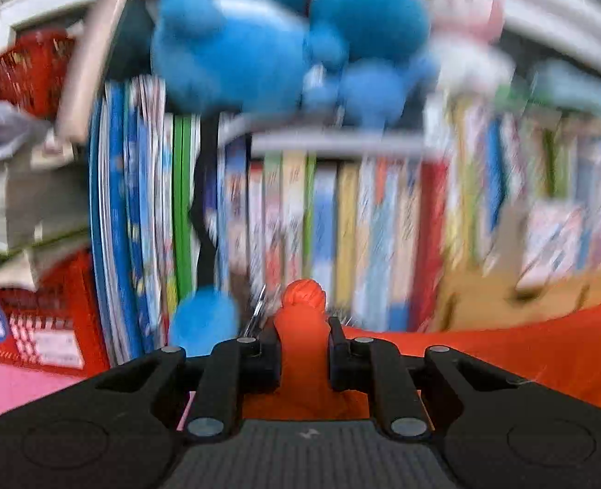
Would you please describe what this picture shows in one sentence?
A black two-fingered gripper holds a bunched-up piece of orange-red material in front of shelves filled with books, with soft toys on top and red baskets at the left.

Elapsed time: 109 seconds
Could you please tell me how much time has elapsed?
109 seconds

In the actual world, the surface at 327,257 is how far from the surface at 575,122? In cm, please.
42.7 cm.

How far is the surface at 461,188 located from the surface at 256,12? In cm, please.
29.9 cm.

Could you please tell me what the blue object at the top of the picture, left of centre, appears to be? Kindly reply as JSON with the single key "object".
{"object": "blue plush toy"}

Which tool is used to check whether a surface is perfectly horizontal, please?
A spirit level

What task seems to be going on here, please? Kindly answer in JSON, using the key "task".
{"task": "gripping and lifting a piece of orange-red, cloth-like material"}

Tell me the distance from the camera to the red crate seen at 23,327. In cm, please.
27.3 cm.

how far the surface at 459,411 from the red crate seen at 23,327
In cm, please.
39.3 cm.

